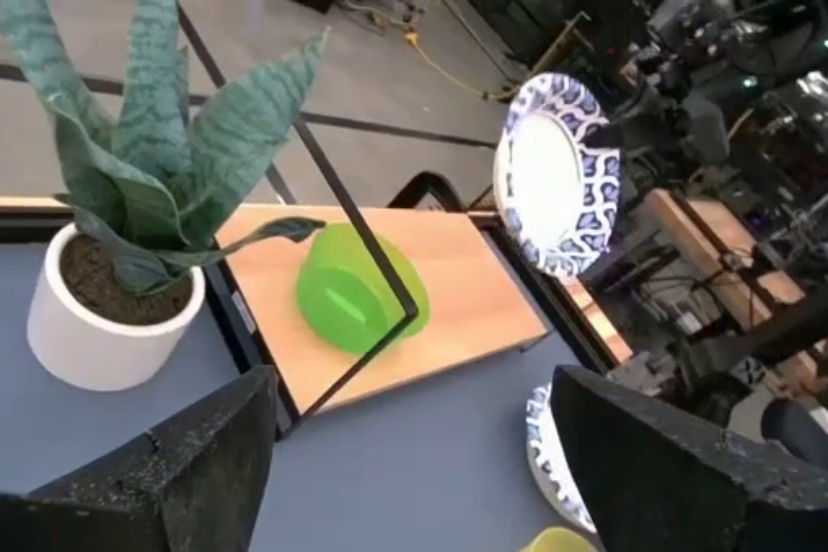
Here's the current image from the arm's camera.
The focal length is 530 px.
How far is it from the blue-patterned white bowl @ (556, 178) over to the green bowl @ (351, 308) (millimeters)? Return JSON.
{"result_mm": 276}
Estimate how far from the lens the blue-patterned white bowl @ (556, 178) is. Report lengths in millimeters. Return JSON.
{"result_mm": 538}
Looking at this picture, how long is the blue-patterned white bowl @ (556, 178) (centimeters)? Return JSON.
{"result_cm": 19.6}
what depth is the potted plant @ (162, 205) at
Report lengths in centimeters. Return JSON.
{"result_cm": 24.1}
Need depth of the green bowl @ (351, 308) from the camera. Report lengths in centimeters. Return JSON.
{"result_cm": 40.8}
